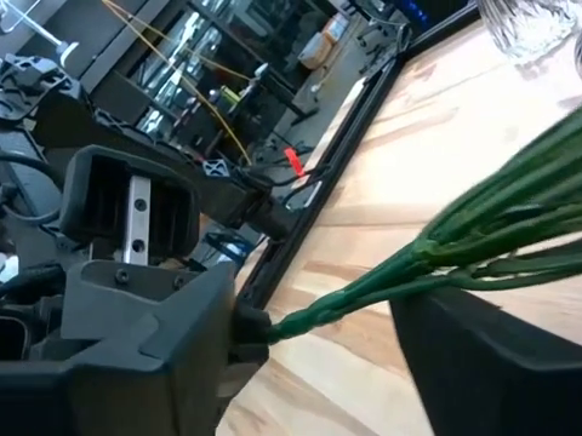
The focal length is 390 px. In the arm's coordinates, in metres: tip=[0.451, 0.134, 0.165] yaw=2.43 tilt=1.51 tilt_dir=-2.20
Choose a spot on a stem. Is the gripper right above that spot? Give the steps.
Stem: at (384, 285)
Going straight down, the gripper lands at: (337, 292)
Offset right in the picture ≈ 0.014 m
Offset up in the picture ≈ -0.010 m
Picture right, in the arm's axes = (cos(yaw), sin(yaw)) = (cos(2.43), sin(2.43)) = (-0.757, 0.653)
Picture up, in the arm's axes = (-sin(yaw), cos(yaw)) = (-0.653, -0.757)
Move = offset right × picture right + offset up × picture up = 0.014 × (-0.757, 0.653) + (-0.010) × (-0.653, -0.757) = (-0.004, 0.017) m
Target = tip + move = (0.451, 0.134) + (-0.004, 0.017) = (0.447, 0.151) m
Distance to move = √((-0.004)² + 0.017²) = 0.017 m
Lined up (within 0.02 m)? 0.017 < 0.02, so yes
